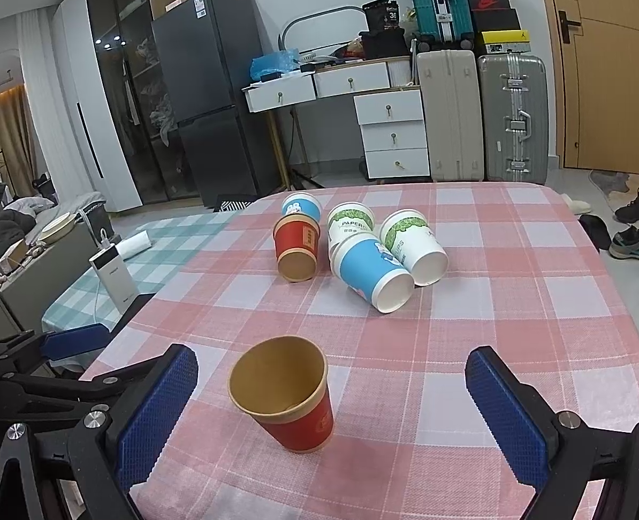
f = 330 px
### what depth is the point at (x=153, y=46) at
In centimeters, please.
177.8 cm or so.

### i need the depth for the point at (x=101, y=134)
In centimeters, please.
Maybe 228.2 cm.

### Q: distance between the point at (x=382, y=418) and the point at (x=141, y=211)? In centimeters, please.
297.5 cm

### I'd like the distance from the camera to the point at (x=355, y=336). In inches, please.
Roughly 13.8 in from the viewpoint.

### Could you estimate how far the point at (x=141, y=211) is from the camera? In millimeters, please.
About 2655 mm from the camera.

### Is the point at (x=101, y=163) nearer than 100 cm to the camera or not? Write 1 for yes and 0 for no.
0

